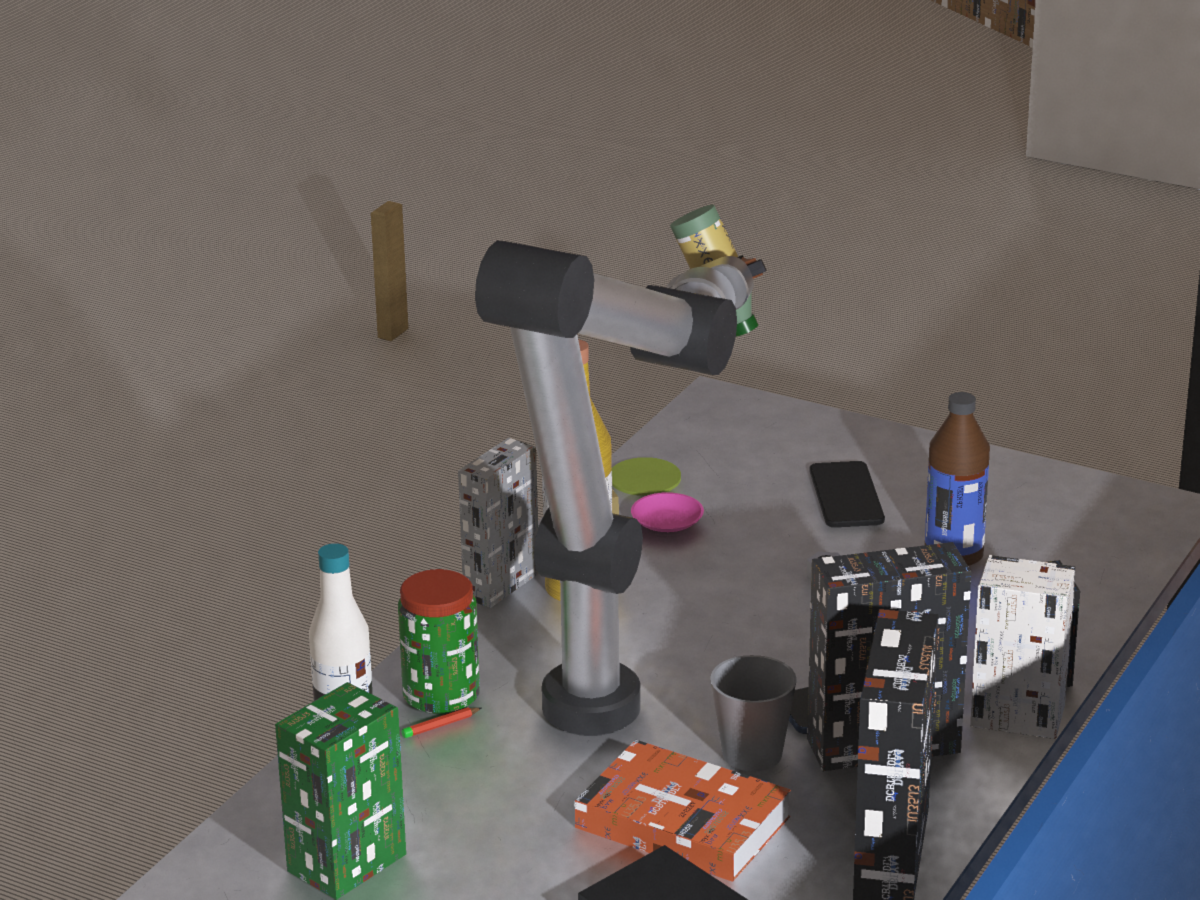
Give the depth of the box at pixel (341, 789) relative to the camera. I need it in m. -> 2.66 m
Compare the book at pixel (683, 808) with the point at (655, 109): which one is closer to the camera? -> The book at pixel (683, 808)
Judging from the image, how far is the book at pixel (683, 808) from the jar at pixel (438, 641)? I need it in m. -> 0.33 m
